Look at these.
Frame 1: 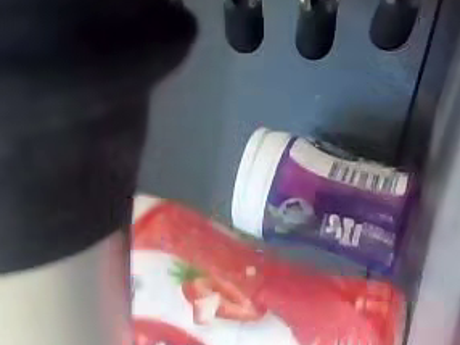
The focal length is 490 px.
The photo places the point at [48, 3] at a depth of 4.8 cm.
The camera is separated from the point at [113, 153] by 6.3 cm.
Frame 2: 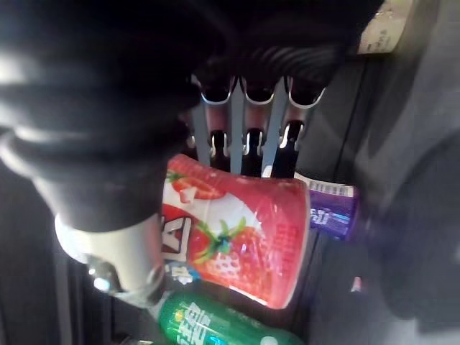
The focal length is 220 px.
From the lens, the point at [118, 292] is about 7.1 cm away.
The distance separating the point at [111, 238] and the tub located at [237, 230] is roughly 4.5 cm.
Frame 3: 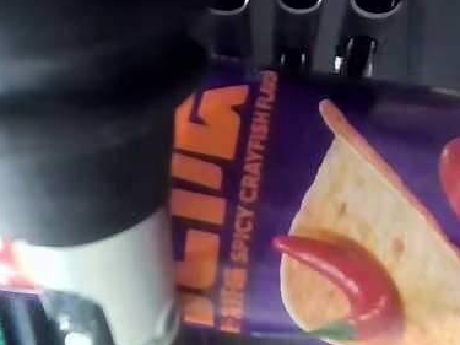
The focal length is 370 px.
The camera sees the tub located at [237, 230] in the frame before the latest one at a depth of 8.6 cm.
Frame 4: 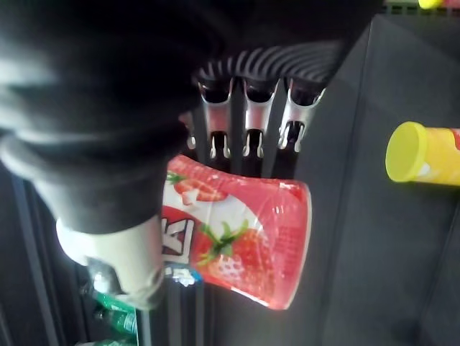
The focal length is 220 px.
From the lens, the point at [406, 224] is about 45.3 cm away.
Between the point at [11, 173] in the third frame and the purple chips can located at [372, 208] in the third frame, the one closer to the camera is the point at [11, 173] in the third frame.
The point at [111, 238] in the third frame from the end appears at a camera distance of 6.1 cm.
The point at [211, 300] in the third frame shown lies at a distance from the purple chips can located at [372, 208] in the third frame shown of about 4.4 cm.
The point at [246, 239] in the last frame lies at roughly 9.2 cm from the camera.
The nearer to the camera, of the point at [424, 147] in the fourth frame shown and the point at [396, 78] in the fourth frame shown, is the point at [424, 147] in the fourth frame shown.
